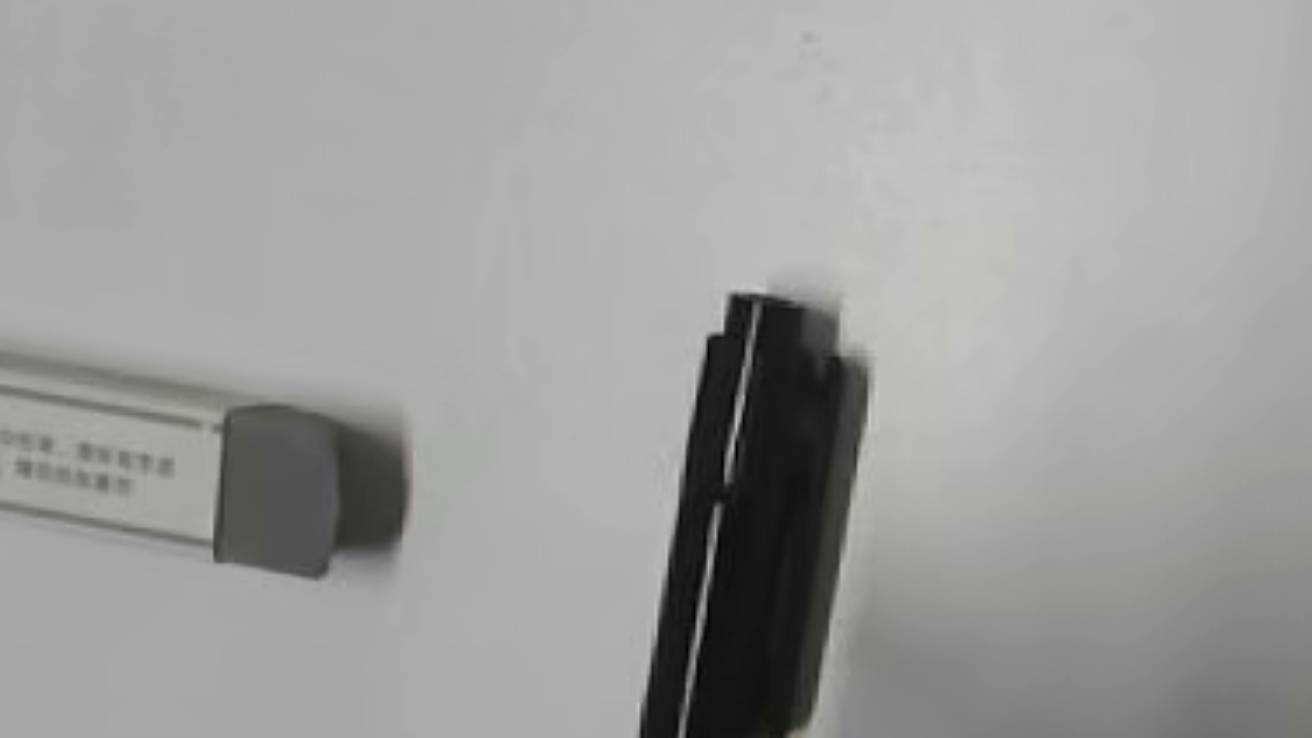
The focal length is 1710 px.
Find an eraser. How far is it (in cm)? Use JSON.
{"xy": [92, 442], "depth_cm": 16.7}
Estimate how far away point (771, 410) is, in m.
0.152
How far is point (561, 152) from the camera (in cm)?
16.2
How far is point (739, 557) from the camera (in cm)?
15.5
